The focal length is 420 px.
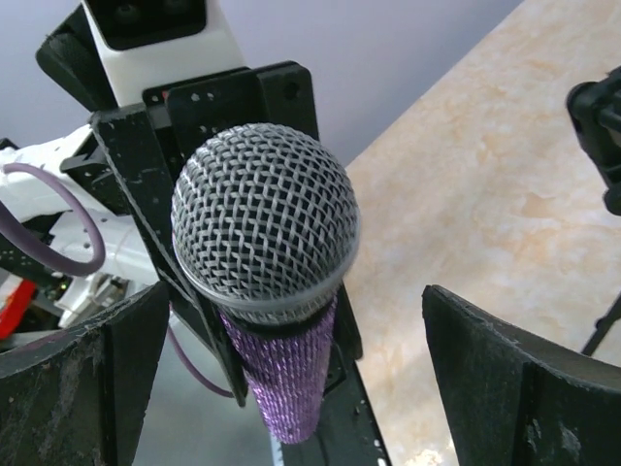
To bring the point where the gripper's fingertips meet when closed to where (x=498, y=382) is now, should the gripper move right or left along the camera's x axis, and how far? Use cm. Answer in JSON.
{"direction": "right", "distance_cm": 4.7}

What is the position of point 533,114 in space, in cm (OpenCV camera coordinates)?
(25.4, -13.6, 47.8)

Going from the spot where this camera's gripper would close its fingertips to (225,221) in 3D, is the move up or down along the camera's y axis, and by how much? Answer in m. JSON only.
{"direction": "up", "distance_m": 0.024}

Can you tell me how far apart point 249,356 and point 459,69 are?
0.616 m

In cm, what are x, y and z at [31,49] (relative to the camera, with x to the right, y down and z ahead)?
(-38.7, -25.5, 57.3)

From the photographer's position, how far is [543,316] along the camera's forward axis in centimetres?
34.4

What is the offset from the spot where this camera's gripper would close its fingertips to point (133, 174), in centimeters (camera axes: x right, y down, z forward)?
(-6.4, -4.5, 1.5)

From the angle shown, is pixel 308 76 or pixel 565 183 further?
pixel 565 183

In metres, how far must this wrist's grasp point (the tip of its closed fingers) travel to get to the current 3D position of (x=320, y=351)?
0.023

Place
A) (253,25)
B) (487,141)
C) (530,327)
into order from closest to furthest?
1. (530,327)
2. (487,141)
3. (253,25)

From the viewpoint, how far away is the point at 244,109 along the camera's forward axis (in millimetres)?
177

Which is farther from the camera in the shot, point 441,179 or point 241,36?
point 241,36

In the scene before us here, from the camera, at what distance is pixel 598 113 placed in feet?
0.600

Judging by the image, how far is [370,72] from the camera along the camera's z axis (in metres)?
0.688

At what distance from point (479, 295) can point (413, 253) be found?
0.107 meters

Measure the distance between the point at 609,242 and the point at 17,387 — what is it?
0.400 metres

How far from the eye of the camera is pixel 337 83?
2.256 ft

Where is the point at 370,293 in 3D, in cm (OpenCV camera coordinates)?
(7.1, 7.2, 50.2)

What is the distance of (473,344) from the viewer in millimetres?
106

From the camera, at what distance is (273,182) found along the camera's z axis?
0.096 meters

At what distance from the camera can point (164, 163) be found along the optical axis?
167 mm

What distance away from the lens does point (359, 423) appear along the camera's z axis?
408mm

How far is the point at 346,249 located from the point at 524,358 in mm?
45

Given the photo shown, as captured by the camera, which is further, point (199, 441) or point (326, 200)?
point (199, 441)

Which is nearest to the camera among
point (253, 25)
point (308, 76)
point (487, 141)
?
point (308, 76)

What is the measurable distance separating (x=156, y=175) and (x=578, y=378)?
0.151 metres

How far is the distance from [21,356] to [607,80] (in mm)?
236
